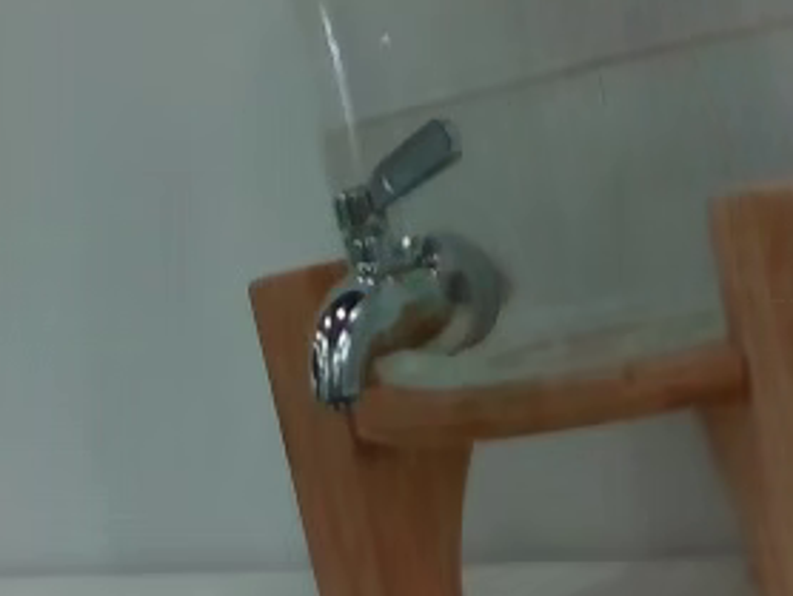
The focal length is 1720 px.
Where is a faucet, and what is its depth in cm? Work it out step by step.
Position in the image: (417, 292)
Endpoints: (348, 191), (426, 347)
Apparent span = √((426 - 348)² + (347 - 191)²) = 174 px
True span ≈ 4.6 cm
Depth = focal length · true span / apparent span = 1720 · 4.6 / 174 = 45.5 cm
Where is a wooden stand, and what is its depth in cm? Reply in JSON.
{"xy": [377, 474], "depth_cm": 52.7}
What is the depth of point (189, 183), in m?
0.762
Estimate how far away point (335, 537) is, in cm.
53.9
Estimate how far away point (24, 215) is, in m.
0.835
